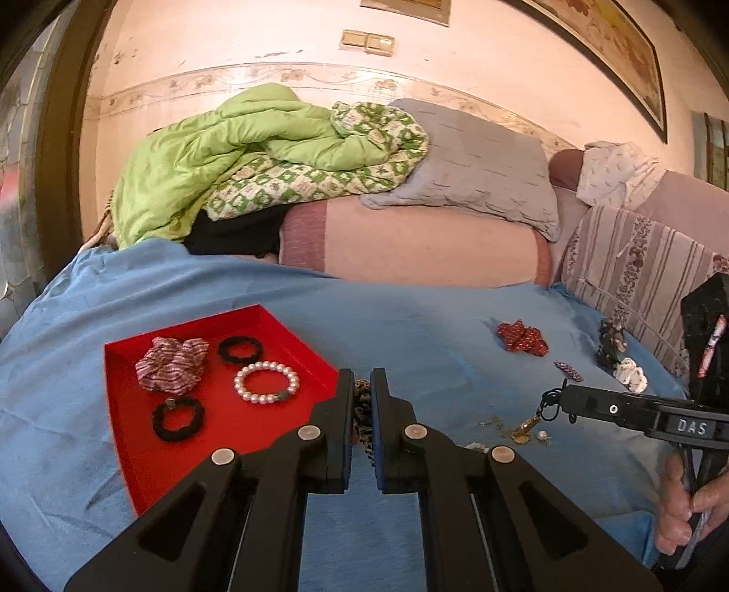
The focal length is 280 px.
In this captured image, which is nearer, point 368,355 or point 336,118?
point 368,355

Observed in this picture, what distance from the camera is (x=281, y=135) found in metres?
0.555

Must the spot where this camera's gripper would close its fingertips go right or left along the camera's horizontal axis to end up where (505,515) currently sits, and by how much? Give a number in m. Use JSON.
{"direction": "right", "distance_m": 0.034}

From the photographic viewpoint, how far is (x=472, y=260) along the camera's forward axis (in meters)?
0.691

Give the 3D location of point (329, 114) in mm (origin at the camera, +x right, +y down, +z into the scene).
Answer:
(-87, -505, 619)

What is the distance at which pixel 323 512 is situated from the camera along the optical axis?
0.571ft

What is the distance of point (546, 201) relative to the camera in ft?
2.354

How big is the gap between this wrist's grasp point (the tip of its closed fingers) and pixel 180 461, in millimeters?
194

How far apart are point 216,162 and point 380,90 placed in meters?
0.557

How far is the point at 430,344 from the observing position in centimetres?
42.1

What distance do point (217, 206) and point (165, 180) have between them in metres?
0.152

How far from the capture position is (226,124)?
19.67 inches

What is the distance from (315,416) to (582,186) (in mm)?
1027

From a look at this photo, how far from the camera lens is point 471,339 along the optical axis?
0.446m

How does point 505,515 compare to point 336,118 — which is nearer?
point 505,515

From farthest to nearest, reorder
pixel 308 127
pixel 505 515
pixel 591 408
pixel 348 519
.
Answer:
pixel 308 127, pixel 348 519, pixel 591 408, pixel 505 515

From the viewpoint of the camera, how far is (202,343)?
28.3cm

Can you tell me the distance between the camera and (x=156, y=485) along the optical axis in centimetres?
14.7

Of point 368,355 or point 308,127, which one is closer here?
point 368,355

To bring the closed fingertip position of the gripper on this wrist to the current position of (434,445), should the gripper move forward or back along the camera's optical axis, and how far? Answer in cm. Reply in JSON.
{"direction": "back", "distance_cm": 5.8}

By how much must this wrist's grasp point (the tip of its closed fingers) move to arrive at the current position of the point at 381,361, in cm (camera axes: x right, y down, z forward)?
(2.5, 4.1, 23.9)

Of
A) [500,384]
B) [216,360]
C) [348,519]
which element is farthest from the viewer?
[500,384]

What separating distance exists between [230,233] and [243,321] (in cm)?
33.0

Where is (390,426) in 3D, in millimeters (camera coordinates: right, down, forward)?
(9, 38, 82)

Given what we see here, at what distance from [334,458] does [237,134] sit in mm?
682

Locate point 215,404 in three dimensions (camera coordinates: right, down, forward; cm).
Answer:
(-15.1, 10.3, 24.7)

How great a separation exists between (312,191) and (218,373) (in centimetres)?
45.3
